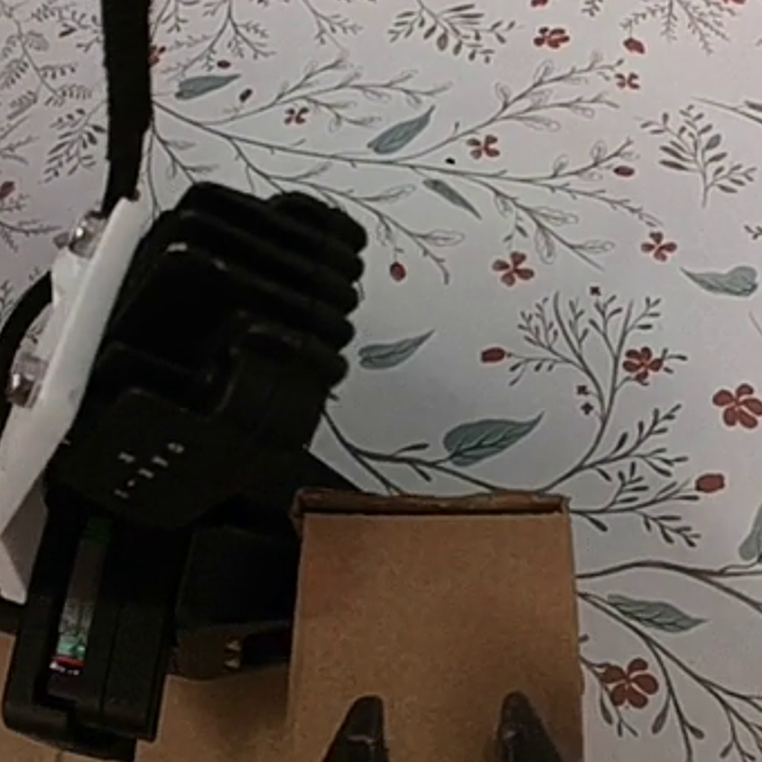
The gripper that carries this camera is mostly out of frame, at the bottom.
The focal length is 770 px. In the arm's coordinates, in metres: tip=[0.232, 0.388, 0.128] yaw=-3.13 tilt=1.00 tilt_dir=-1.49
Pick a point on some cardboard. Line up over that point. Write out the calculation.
Cardboard: at (433, 603)
Going straight down, the gripper lands at: (453, 731)
Offset right in the image ≈ -0.003 m
Offset up in the image ≈ 0.022 m
Image right, in the arm's axes = (cos(yaw), sin(yaw)) = (cos(-3.13), sin(-3.13)) = (-1.000, -0.012)
Image up, in the arm's axes = (-sin(yaw), cos(yaw)) = (0.012, -1.000)
Move = offset right * image right + offset up * image up = -0.003 * (-1.000, -0.012) + 0.022 * (0.012, -1.000) = (0.003, -0.022) m
Goal = tip + move = (0.232, 0.388) + (0.003, -0.022) = (0.235, 0.366) m
Length of the move = sqrt(0.003^2 + (-0.022)^2) = 0.022 m
Already lined up (within 0.02 m)? 0.022 >= 0.02, so no
